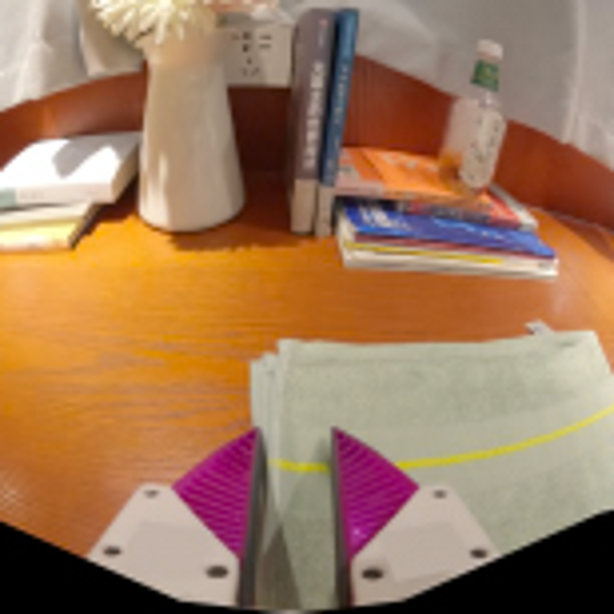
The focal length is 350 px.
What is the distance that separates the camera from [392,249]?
1.120 feet

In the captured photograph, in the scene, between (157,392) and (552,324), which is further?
(552,324)

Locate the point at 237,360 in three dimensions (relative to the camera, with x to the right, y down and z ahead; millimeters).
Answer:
(-50, 39, 246)

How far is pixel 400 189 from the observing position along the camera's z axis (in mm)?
370

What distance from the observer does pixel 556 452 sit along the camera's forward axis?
19.3cm

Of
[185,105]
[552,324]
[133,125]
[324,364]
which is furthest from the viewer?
[133,125]

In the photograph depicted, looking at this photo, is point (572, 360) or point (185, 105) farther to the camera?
point (185, 105)

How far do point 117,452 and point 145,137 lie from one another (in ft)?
1.008

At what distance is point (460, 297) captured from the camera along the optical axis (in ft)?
1.057

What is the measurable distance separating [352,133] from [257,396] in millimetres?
401

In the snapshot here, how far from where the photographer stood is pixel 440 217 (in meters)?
0.385

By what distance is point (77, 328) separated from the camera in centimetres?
24.7

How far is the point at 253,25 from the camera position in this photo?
314 mm

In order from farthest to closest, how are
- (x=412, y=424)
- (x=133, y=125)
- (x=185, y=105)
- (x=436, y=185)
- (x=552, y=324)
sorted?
(x=133, y=125), (x=436, y=185), (x=552, y=324), (x=185, y=105), (x=412, y=424)

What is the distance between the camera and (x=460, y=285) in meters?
0.337

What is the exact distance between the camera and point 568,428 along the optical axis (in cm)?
20.7

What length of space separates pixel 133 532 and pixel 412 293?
29.7 cm

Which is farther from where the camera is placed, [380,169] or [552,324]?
[380,169]

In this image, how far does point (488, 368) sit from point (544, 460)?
0.091 meters

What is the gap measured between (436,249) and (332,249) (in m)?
0.111

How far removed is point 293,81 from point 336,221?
17.8 cm

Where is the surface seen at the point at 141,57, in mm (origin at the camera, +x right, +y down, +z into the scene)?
(-197, -301, 303)

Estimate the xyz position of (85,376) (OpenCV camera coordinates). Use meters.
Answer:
(-0.163, 0.053, 0.217)
